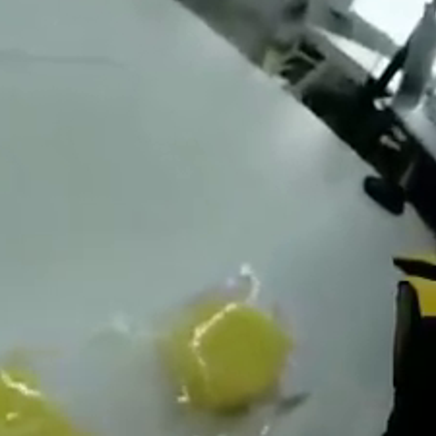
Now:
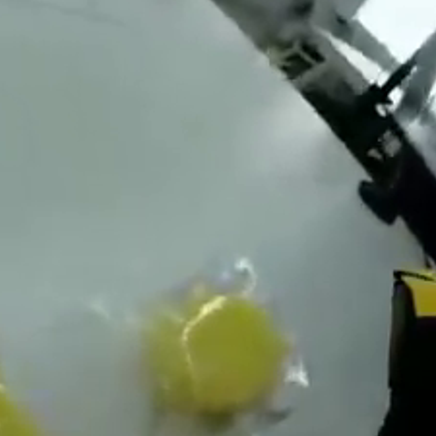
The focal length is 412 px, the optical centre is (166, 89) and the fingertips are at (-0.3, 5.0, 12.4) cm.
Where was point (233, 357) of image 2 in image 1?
[240, 358]
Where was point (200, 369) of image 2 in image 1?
[211, 370]
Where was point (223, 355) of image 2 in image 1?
[231, 357]
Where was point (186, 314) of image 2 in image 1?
[197, 322]
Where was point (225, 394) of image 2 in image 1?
[236, 390]
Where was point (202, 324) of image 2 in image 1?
[211, 330]
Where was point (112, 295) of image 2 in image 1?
[127, 311]
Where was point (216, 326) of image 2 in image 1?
[224, 331]
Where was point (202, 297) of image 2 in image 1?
[211, 305]
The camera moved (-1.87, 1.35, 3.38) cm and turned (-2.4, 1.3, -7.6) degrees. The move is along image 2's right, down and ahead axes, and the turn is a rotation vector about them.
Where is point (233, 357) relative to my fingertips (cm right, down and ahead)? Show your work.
Match in image 1: (240, 358)
Lens distortion: too large to triangulate
Depth ~ 19.1 cm
Right of the camera ~ 3.7 cm
Down from the camera ~ 14.9 cm
From the fingertips = (right, down, depth) - fingertips = (3.7, 14.9, 19.1) - (-0.3, 5.0, 12.4) = (4.0, 9.9, 6.7) cm
Is that point where the fingertips would close? no
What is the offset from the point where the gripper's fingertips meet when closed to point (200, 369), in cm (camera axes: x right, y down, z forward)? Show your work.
Match in image 1: (211, 370)
Lens distortion: too large to triangulate
Depth ~ 17.7 cm
Right of the camera ~ 1.7 cm
Down from the camera ~ 14.5 cm
From the fingertips = (right, down, depth) - fingertips = (1.7, 14.5, 17.7) - (-0.3, 5.0, 12.4) = (2.0, 9.5, 5.3) cm
Is that point where the fingertips would close? no
